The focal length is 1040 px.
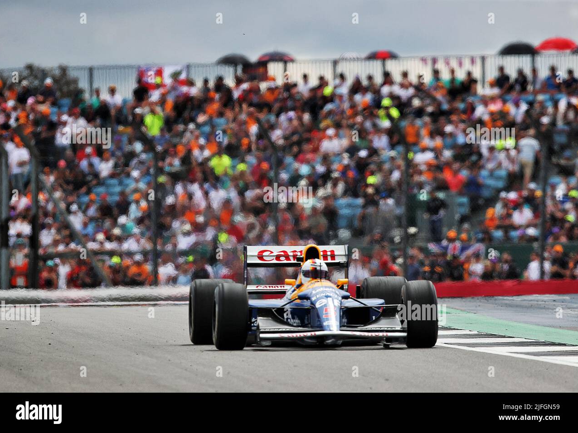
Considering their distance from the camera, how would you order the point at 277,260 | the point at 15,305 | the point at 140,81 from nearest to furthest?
the point at 277,260 → the point at 15,305 → the point at 140,81

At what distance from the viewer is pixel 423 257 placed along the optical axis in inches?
767

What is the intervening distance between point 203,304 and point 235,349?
99 cm

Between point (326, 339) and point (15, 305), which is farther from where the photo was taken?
point (15, 305)

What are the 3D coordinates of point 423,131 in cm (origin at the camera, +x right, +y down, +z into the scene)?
(305, -194, 2369)

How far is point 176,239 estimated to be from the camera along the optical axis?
65.1 ft

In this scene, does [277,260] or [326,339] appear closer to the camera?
[326,339]

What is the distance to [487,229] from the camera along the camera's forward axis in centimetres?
2007

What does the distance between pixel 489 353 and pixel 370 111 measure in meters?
12.9

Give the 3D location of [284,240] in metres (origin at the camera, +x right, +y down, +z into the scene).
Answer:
(-0.08, 0.45, 19.47)

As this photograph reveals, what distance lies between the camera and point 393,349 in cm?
1114

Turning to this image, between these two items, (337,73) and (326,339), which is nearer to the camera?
(326,339)

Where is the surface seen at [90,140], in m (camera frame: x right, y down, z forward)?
(-4.52, -1.74, 23.68)

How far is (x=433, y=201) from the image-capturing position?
20.2 meters

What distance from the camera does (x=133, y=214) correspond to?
2131cm

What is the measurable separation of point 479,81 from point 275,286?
610 inches

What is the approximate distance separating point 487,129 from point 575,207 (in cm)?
419

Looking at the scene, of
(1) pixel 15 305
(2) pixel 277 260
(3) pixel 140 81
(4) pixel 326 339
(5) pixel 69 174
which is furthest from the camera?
(3) pixel 140 81

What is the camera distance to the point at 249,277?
19.6 metres

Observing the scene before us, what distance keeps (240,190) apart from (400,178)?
11.0 feet

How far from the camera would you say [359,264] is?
19.5 m

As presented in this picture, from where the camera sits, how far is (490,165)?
22.9 metres
